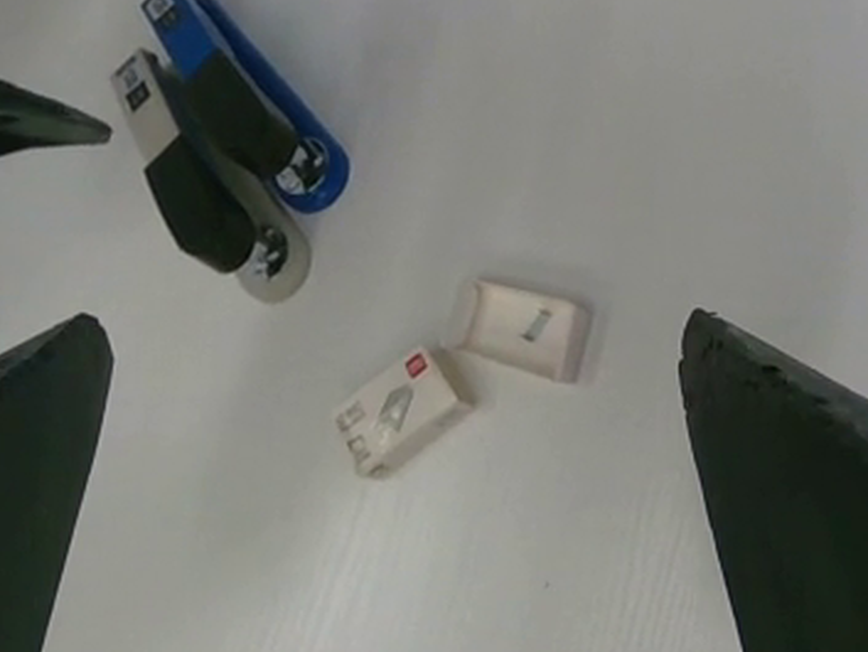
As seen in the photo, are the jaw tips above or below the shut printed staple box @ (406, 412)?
above
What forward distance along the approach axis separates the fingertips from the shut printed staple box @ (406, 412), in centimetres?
~10.4 cm
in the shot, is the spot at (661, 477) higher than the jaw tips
no
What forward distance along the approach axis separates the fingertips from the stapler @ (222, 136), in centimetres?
~21.1 cm
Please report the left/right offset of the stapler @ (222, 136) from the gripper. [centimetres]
8.0 cm left
